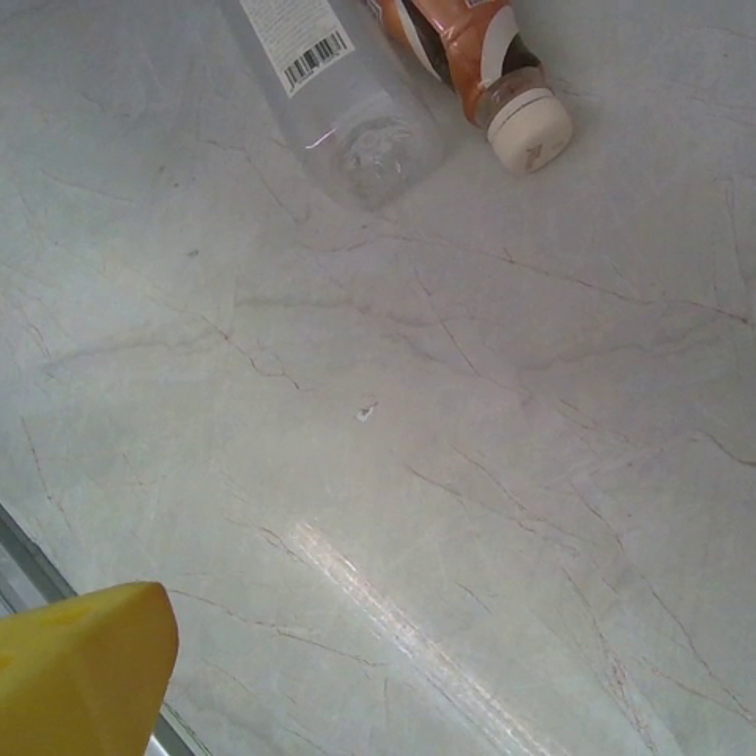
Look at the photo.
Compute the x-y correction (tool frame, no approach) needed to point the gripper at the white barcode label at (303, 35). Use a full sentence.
Getting the TCP in line with the white barcode label at (303, 35) takes 6.9 cm left and 8.8 cm up.
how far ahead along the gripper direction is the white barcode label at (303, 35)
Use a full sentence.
The white barcode label at (303, 35) lies ahead of the gripper tips, along the gripper axis, by 21.7 cm.
